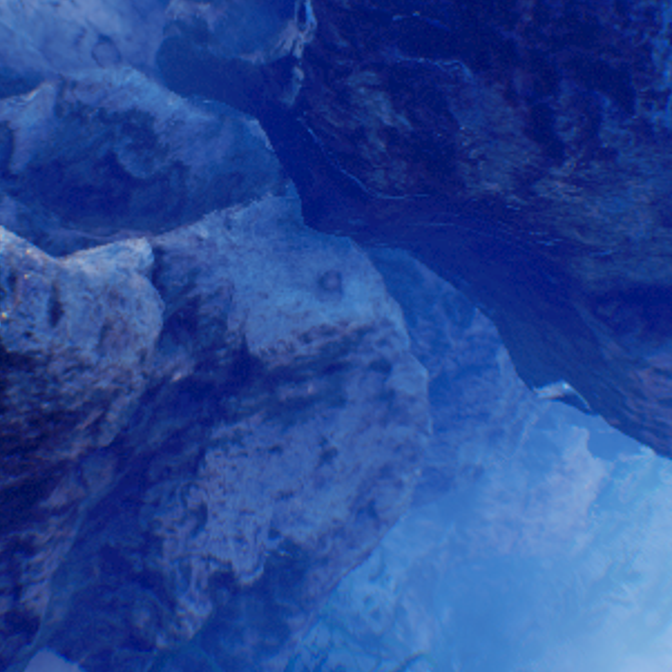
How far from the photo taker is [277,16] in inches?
250

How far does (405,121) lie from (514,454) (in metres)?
8.72

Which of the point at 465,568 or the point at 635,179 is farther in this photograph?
the point at 465,568

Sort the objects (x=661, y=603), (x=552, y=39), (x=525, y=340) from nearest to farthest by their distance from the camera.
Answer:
(x=552, y=39)
(x=525, y=340)
(x=661, y=603)

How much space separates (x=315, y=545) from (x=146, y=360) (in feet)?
9.17

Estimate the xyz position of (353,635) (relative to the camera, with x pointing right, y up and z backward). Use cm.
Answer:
(14, -382, -1063)

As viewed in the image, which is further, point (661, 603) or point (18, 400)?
point (661, 603)

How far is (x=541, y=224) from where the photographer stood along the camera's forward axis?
524 centimetres

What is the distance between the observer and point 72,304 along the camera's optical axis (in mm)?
3834

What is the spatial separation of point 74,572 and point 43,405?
6.86 feet

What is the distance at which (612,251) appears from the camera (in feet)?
17.5

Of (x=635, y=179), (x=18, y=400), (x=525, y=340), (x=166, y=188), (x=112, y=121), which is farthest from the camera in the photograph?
(x=525, y=340)

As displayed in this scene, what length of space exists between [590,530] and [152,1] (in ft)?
42.1

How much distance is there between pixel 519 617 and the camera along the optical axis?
15.8 metres

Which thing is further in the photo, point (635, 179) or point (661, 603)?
point (661, 603)

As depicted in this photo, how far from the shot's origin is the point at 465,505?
42.4 feet

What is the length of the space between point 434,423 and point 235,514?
393 centimetres

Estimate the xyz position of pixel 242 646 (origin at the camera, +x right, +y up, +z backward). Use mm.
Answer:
(-914, -2733, -7192)

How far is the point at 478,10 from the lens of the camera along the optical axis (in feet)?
15.0

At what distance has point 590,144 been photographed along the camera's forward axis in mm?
4744

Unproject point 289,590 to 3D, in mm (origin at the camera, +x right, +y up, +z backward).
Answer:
(-478, -2209, -7069)

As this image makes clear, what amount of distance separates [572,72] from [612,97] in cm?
29

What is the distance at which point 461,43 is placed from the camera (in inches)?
188
